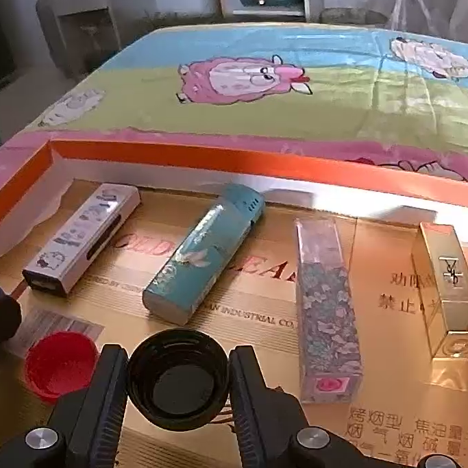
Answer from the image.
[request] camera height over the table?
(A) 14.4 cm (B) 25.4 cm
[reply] (A)
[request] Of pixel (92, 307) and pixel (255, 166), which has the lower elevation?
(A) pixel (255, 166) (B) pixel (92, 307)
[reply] (B)
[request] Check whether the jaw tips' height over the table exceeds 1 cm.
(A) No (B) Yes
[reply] (B)
